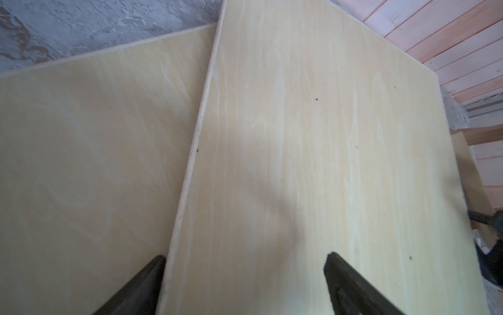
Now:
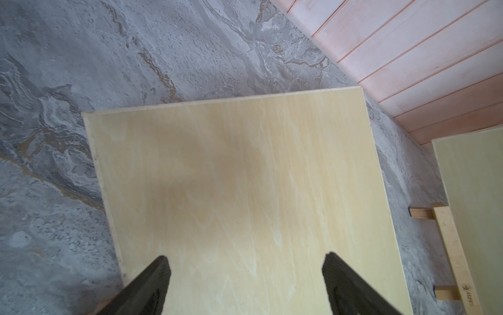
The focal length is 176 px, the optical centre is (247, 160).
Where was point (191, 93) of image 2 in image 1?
[64, 34]
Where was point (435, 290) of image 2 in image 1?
hidden
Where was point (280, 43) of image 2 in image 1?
out of view
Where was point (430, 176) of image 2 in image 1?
hidden
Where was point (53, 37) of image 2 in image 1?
out of view
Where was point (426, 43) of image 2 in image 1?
out of view
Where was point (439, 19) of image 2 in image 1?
out of view
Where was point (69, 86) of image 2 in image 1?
out of view
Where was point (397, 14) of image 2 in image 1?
out of view
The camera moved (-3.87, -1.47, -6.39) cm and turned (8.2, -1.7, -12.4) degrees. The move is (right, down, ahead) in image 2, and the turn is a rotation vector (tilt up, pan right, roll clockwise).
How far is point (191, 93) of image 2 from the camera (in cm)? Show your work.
Match in image 1: (64, 34)
Lens distortion: small, but non-square pixels can throw off triangulation
Estimated depth ≈ 19.6 cm
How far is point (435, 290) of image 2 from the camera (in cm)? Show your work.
Match in image 1: hidden, so can't triangulate
Estimated depth ≈ 33.1 cm
